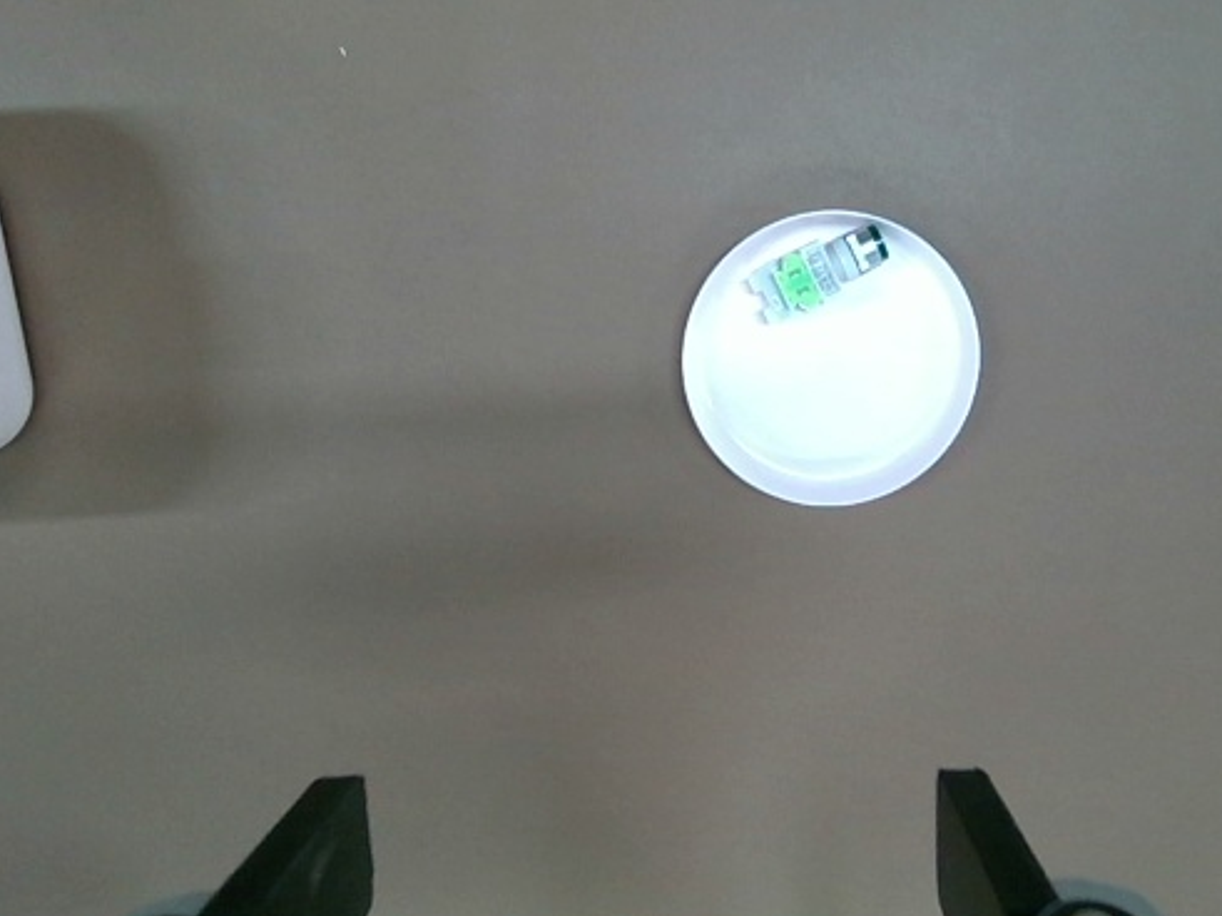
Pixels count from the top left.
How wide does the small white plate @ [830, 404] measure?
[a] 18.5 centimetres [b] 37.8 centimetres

a

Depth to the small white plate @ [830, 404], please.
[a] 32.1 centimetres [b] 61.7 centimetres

b

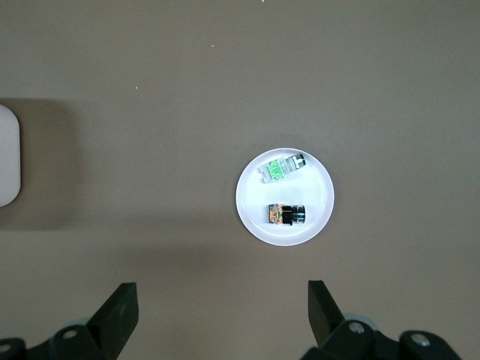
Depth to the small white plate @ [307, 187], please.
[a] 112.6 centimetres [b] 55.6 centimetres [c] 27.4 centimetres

b

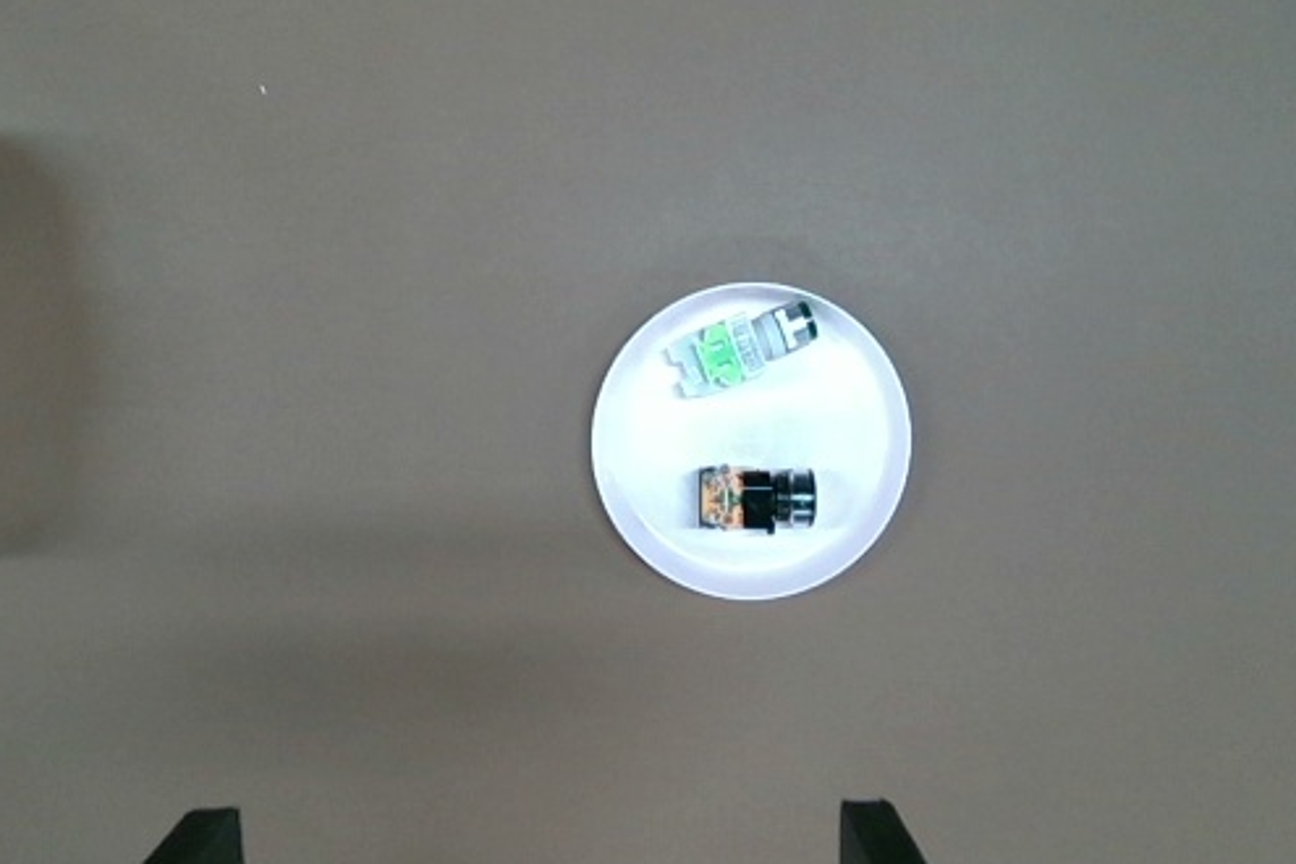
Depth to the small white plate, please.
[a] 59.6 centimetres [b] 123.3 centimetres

a

